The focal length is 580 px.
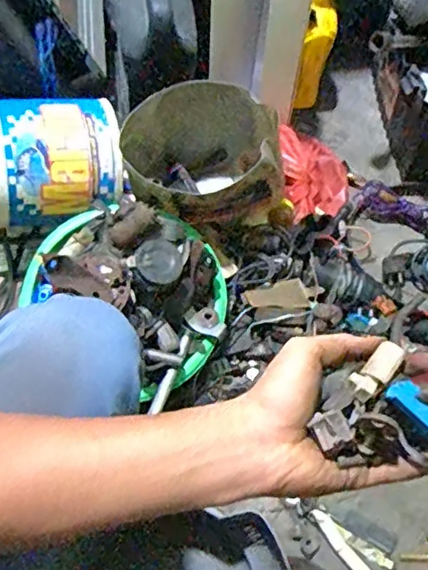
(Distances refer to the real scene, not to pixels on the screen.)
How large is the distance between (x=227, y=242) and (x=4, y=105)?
1.212 feet

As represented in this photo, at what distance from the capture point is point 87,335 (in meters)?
0.424

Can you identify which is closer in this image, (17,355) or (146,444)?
(146,444)

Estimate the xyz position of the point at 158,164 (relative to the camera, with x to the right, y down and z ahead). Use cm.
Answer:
(-8.0, -17.4, 83.3)

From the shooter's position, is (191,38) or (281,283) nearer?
(191,38)

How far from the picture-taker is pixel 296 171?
3.036 feet

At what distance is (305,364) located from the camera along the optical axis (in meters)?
0.372

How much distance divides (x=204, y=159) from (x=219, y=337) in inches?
10.28

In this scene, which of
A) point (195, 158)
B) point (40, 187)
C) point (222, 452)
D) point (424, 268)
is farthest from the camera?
point (424, 268)

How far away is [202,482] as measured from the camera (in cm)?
34.7

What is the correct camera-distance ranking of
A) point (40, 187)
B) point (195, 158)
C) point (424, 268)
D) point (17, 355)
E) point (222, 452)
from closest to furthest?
point (222, 452)
point (17, 355)
point (40, 187)
point (195, 158)
point (424, 268)

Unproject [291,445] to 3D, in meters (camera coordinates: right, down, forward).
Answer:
(0.047, 0.097, 0.352)

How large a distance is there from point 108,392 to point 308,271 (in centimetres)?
53.1

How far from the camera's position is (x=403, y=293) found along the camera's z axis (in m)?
0.948

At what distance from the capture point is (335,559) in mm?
758

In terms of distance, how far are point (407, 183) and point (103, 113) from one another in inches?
21.74

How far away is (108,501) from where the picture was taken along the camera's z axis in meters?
0.341

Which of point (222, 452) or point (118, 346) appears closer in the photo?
point (222, 452)

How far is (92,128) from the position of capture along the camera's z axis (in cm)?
78.4

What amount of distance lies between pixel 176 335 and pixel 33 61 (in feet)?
1.522

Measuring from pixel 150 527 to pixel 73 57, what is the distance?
0.677m

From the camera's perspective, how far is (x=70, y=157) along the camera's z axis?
0.762m

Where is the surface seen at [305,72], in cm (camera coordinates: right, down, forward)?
(16.0, -37.4, 103.2)
